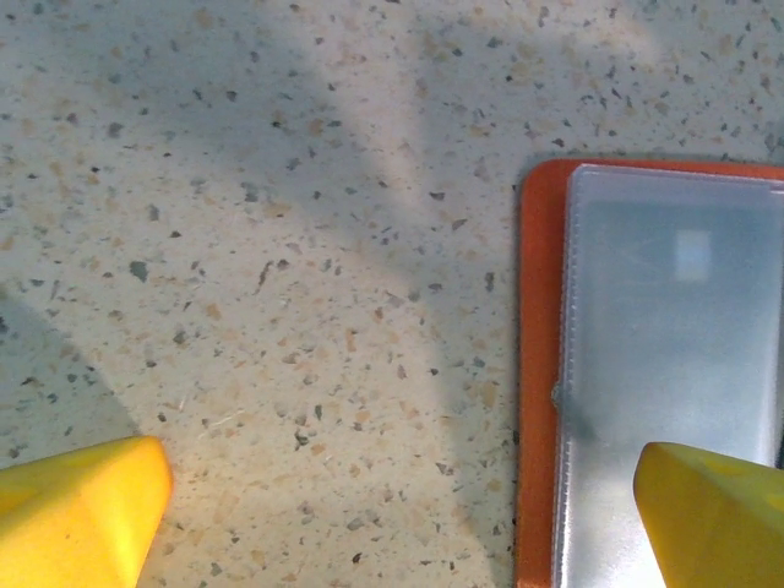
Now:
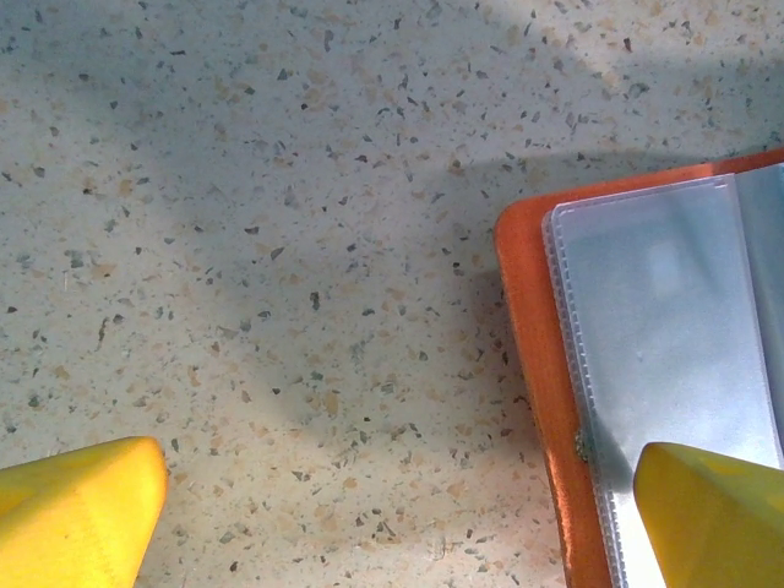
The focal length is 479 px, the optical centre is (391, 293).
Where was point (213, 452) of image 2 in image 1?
[357, 427]
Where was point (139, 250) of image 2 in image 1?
[317, 195]
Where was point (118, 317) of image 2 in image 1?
[283, 263]
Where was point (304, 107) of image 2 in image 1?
[509, 79]
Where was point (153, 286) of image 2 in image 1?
[326, 235]
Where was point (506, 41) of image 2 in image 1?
[718, 49]
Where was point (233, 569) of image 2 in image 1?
[355, 560]
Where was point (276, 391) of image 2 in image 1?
[434, 371]
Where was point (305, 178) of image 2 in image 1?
[499, 151]
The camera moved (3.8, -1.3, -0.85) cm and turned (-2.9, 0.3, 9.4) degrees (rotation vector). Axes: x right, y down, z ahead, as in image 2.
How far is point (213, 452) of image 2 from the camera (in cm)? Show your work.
Match in image 1: (357, 427)
Lens distortion: small
With the camera's turn undone = (357, 427) rotated by (2.9, -0.3, -9.4) degrees = (375, 405)
Parallax in x = 375 − 213 = 162 px
Pixels from centre = 375 − 391 = -16 px
Depth = (focal length × move right − pixels from centre × move ahead) ÷ parallax = (479 × 3.8 − (-16) × (-0.85)) ÷ 162 = (1820.2 − 13.6) ÷ 162 = 1806.6 ÷ 162 = 11.2 cm
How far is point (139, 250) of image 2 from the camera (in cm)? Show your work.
Match in image 1: (317, 195)
Lens distortion: small
With the camera's turn undone = (317, 195) rotated by (2.9, -0.3, -9.4) degrees = (296, 183)
Parallax in x = 296 − 139 = 157 px
Pixels from centre = 296 − 391 = -95 px
Depth = (focal length × move right − pixels from centre × move ahead) ÷ parallax = (479 × 3.8 − (-95) × (-0.85)) ÷ 157 = (1820.2 − 80.75) ÷ 157 = 1739.45 ÷ 157 = 11.1 cm
